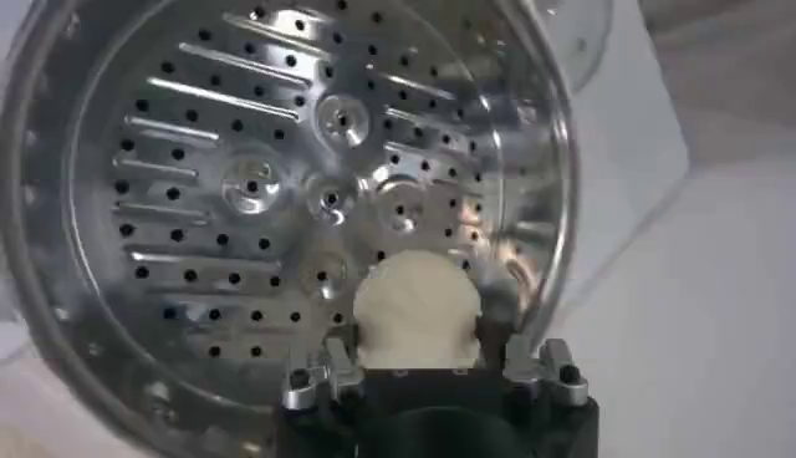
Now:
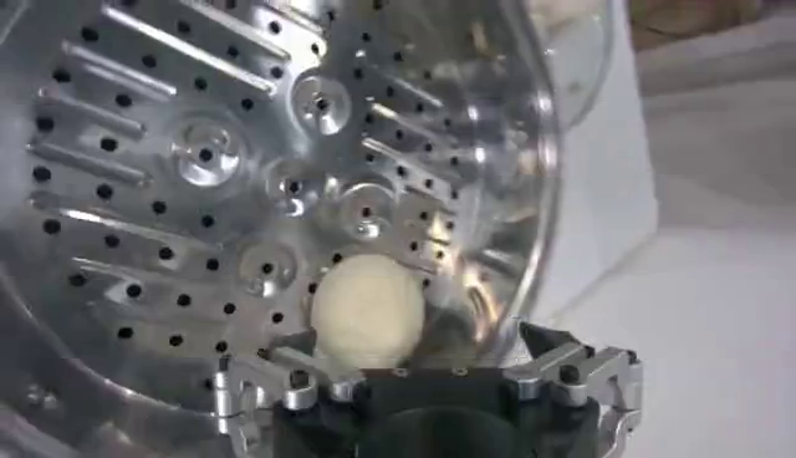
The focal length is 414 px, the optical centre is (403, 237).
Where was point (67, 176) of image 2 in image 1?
[146, 227]
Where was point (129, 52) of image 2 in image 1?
[175, 112]
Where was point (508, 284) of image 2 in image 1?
[542, 252]
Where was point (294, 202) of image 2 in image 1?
[334, 212]
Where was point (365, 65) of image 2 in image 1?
[375, 76]
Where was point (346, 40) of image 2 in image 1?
[355, 57]
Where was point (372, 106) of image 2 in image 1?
[388, 112]
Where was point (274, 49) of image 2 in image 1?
[294, 80]
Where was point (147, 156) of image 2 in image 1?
[204, 197]
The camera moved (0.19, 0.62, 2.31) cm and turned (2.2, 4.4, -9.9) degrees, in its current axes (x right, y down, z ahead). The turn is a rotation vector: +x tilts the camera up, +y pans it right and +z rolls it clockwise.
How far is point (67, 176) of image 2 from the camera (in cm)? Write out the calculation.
Match in image 1: (146, 227)
Lens distortion: small
Without the rotation = (146, 227) rotated by (-2.2, -4.4, 9.9) degrees = (105, 194)
Disparity in x = 105 − 67 = 38 px
Pixels from centre = 105 − 403 = -298 px
Depth = (focal length × move right − pixels from centre × move ahead) / disparity = (414 × 0.19 − (-298) × 2.31) / 38 = (78.66 − (-688.38)) / 38 = 767.04 / 38 = 20.2 cm
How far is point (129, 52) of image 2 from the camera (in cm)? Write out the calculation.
Match in image 1: (175, 112)
Lens distortion: small
Without the rotation = (175, 112) rotated by (-2.2, -4.4, 9.9) degrees = (160, 83)
Disparity in x = 160 − 129 = 31 px
Pixels from centre = 160 − 403 = -243 px
Depth = (focal length × move right − pixels from centre × move ahead) / disparity = (414 × 0.19 − (-243) × 2.31) / 31 = (78.66 − (-561.33)) / 31 = 639.99 / 31 = 20.6 cm
